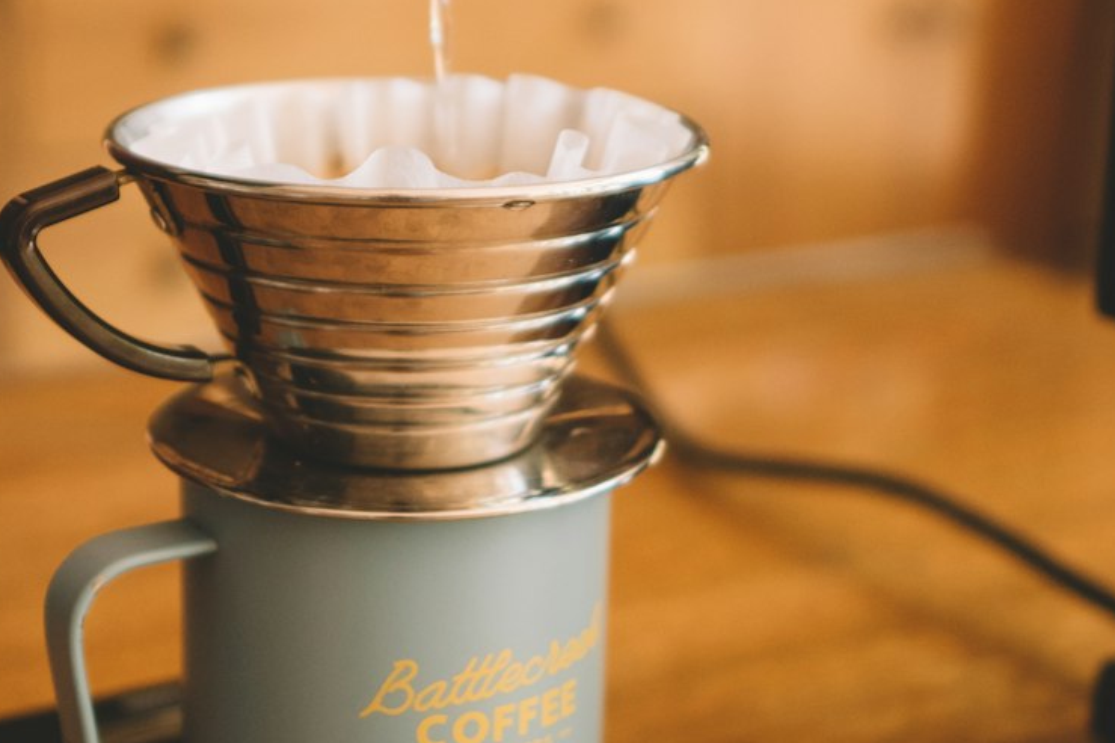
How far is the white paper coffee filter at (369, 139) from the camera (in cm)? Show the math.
Endpoints: (111, 132), (696, 135)
True size: about 15.8 cm
Apparent size = sqrt((696 - 111)^2 + (135 - 132)^2) = 585 px
Focal length: about 1940 px
Depth = focal length * true size / apparent size = 1940 * 15.8 / 585 = 52.4 cm
